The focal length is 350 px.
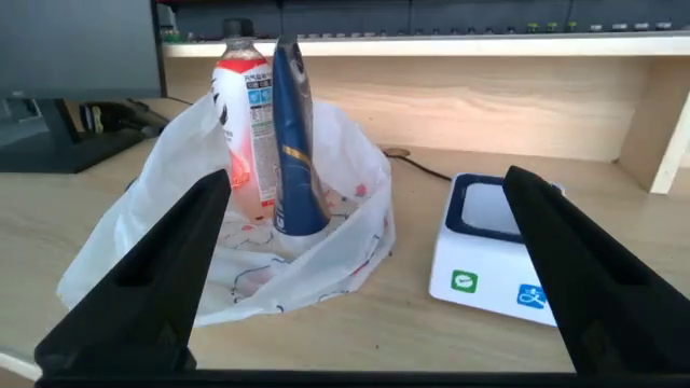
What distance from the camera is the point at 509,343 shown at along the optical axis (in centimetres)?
25.0

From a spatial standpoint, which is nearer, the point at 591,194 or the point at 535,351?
the point at 535,351

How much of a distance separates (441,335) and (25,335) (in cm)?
31.6

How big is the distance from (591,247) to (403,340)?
191 mm

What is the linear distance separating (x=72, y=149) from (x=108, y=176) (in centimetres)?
15.5

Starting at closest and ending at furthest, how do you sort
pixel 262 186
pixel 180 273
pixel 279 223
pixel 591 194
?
pixel 180 273, pixel 279 223, pixel 262 186, pixel 591 194

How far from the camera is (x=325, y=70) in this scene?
582mm

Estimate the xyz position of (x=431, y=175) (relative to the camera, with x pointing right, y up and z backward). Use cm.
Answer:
(12.7, 2.7, -50.0)

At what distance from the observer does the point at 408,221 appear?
1.288 ft

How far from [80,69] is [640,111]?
0.829 meters

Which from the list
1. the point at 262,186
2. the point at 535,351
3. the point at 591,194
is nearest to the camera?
the point at 535,351

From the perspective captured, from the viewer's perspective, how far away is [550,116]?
0.513 m

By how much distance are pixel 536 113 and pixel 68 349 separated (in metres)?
0.586

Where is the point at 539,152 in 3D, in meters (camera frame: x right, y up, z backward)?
(0.307, 0.065, -0.542)

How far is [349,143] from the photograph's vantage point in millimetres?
427

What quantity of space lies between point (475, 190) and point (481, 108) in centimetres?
27.0

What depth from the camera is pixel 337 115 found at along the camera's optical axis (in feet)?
1.435

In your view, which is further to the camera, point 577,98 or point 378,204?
point 577,98

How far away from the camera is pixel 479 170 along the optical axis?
512mm

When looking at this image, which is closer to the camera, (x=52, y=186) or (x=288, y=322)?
(x=288, y=322)

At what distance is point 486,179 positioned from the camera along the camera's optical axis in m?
0.330

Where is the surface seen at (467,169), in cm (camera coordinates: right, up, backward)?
(18.3, 3.6, -51.3)

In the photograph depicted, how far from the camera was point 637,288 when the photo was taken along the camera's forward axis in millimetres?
74
